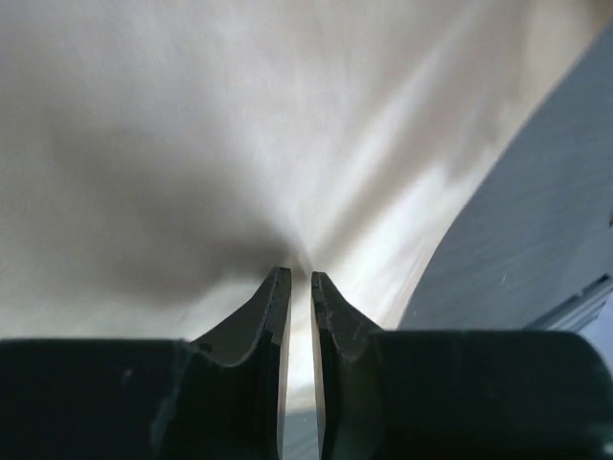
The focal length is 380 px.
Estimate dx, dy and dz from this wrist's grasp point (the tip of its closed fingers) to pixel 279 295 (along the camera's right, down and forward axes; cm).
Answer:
(-0.5, 0.1, -3.6)

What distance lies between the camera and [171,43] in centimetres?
9.5

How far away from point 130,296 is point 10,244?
3.6cm

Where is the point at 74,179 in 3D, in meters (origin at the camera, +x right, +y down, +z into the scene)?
(-0.060, -0.014, 0.096)

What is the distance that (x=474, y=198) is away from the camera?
0.713 feet

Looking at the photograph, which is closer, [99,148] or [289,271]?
[99,148]

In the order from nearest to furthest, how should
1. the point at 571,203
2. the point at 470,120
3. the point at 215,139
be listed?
1. the point at 215,139
2. the point at 470,120
3. the point at 571,203

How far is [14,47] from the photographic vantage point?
0.080 meters

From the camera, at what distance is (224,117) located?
111 mm

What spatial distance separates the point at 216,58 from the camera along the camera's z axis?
103 mm

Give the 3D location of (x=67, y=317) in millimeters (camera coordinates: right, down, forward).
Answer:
(-72, 26, 112)

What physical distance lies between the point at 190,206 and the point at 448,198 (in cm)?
14.0

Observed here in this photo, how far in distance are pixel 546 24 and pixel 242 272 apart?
0.188m

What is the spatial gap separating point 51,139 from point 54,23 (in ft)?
0.084

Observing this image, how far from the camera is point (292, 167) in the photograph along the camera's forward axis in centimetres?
13.3

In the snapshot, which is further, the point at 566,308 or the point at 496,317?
the point at 566,308

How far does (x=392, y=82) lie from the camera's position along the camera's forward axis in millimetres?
143

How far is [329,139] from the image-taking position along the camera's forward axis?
137mm

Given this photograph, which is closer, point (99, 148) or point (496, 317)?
point (99, 148)

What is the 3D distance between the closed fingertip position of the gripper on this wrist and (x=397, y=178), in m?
0.063

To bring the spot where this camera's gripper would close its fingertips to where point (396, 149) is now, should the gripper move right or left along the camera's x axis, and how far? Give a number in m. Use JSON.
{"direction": "right", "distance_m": 0.041}

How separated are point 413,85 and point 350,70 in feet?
0.113

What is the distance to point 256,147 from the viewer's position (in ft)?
0.398

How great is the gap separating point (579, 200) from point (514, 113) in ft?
0.587

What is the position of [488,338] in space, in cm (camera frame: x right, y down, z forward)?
(1.7, 1.0, 3.5)

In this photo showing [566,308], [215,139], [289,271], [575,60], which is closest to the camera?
[215,139]

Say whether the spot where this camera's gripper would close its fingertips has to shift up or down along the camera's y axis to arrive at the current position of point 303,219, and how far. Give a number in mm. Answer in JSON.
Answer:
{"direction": "up", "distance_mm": 23}
